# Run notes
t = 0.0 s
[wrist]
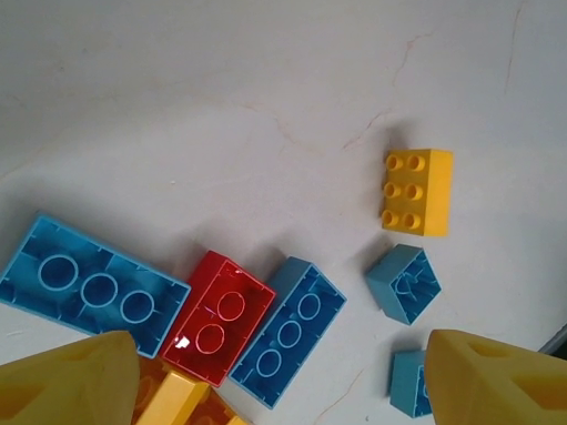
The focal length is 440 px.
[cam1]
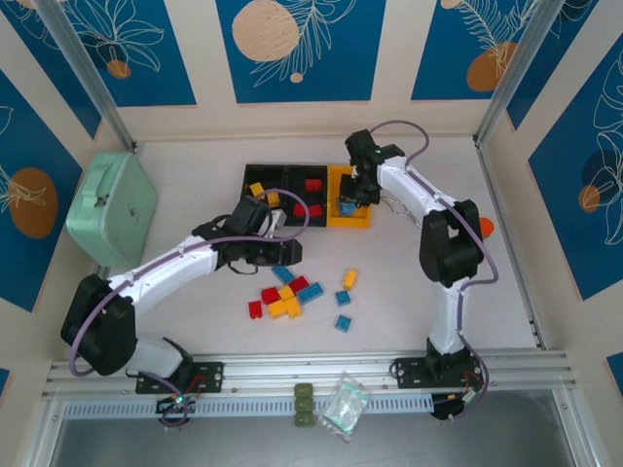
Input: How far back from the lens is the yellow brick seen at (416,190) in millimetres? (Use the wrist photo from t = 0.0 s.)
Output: 238 mm
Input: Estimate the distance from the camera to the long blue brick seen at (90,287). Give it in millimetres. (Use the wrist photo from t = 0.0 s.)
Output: 161 mm
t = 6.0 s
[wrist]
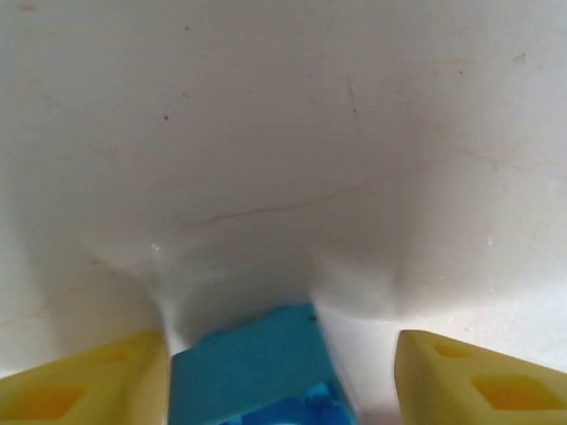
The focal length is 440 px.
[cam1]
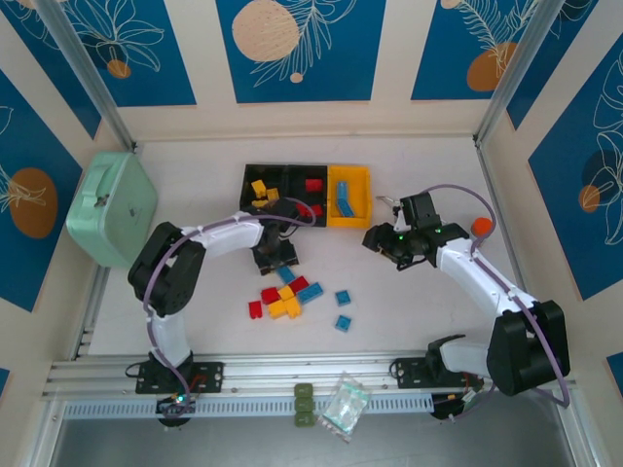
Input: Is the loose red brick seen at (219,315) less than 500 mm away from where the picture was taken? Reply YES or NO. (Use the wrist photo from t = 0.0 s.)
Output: YES
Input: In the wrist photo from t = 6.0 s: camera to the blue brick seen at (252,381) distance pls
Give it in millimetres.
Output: 84 mm
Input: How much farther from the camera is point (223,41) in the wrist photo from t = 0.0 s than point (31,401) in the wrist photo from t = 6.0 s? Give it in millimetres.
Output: 130 mm
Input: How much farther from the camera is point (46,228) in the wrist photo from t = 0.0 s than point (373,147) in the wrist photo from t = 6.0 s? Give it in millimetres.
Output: 67 mm
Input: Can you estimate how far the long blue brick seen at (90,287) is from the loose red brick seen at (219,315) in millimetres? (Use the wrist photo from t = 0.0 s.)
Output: 54 mm
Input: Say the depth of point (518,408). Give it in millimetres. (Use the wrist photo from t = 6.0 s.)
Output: 73 mm
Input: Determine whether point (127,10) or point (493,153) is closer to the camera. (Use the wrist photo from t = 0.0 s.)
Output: point (127,10)
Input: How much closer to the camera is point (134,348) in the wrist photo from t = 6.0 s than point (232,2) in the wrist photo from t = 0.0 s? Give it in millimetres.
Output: 118 mm
